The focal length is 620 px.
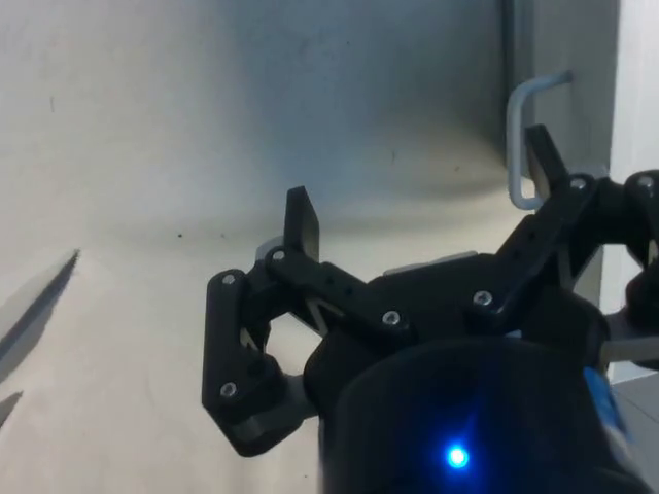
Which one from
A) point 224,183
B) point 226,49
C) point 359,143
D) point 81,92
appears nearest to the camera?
point 81,92

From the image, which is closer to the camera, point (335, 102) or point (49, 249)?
point (49, 249)

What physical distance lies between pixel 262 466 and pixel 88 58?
416 mm

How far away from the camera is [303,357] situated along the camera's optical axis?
0.586 meters

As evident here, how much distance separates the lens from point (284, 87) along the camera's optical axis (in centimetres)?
45.8

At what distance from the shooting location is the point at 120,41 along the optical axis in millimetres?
391

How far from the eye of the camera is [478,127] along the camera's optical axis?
1.861ft

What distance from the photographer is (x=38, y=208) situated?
0.410 metres

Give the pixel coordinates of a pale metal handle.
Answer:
(515, 140)

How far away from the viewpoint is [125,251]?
452mm

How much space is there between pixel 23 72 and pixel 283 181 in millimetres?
193

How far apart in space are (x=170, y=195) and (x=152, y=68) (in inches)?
3.48

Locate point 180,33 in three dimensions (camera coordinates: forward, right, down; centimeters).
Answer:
(40.6, -9.7, -14.5)

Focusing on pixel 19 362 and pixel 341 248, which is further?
pixel 341 248

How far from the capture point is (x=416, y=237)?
0.591 meters

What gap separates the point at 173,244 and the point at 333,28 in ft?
0.647

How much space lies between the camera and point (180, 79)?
41.8cm

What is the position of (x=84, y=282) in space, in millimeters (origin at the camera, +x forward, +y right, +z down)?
(447, -175, 17)
